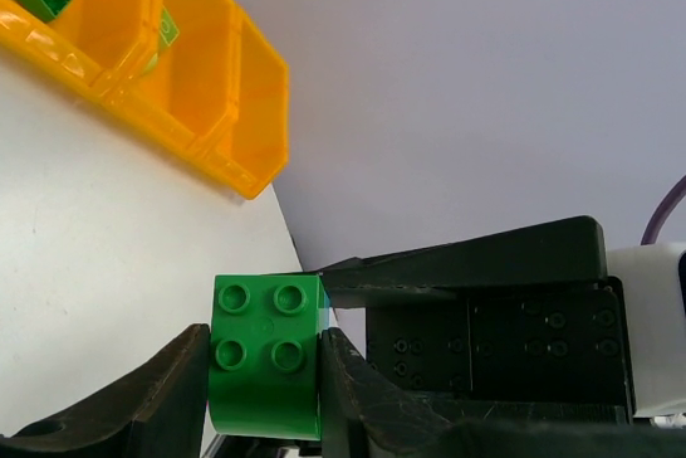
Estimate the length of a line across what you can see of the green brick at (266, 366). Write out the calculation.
True size ≈ 4.7 cm
Edge pixels: (262, 436), (272, 274)
Size in the image = √((272 − 262)² + (436 − 274)²) = 162 px
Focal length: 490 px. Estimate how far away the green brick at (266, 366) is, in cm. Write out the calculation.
Distance from the camera = focal length × true size / size in the image = 490 × 4.7 / 162 = 14.2 cm
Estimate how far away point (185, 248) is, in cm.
53.4
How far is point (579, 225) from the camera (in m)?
0.160
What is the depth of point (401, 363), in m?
0.204
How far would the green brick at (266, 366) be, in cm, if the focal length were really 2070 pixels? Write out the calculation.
Distance from the camera = focal length × true size / size in the image = 2070 × 4.7 / 162 = 60.1 cm
